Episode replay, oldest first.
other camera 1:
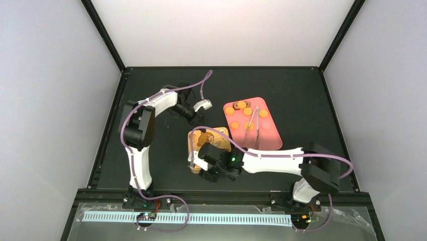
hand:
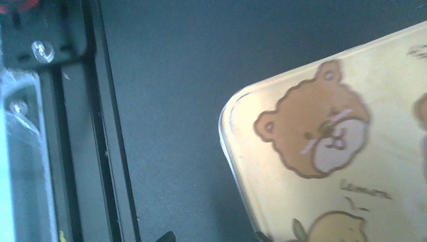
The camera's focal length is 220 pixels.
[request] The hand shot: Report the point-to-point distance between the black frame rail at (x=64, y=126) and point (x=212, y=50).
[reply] 130 mm.
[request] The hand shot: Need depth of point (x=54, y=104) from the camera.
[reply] 167 mm.
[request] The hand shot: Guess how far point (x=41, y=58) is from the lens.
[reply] 166 mm.
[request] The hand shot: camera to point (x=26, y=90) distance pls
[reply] 168 mm.
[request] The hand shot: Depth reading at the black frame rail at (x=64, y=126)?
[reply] 165 mm.
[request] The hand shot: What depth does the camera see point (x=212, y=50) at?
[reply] 176 mm.
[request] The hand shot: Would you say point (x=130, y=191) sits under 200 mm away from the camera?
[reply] Yep.
